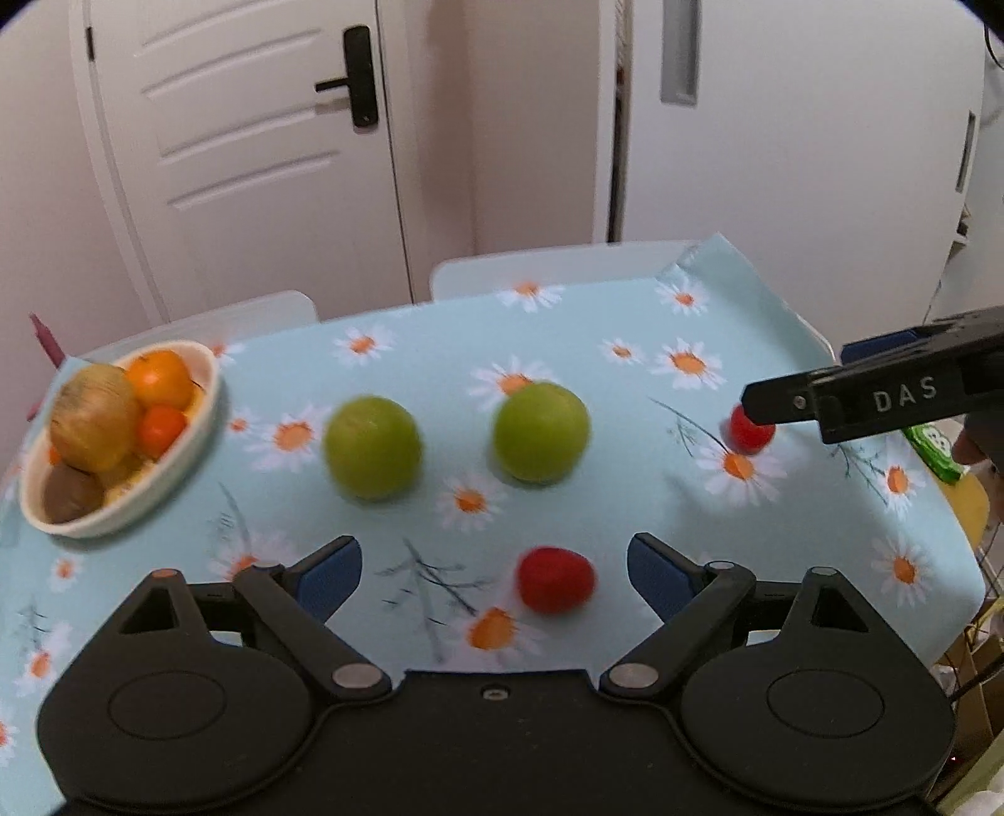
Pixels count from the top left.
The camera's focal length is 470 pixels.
**The oval cream bowl at 169,471 doesn't move. Which way, right or left, does the oval red fruit at 556,579 need to travel in the image to reach it?**
left

**Is the oval red fruit at 556,579 narrow enough to fit between fingers that open to 0.023 m?**
no

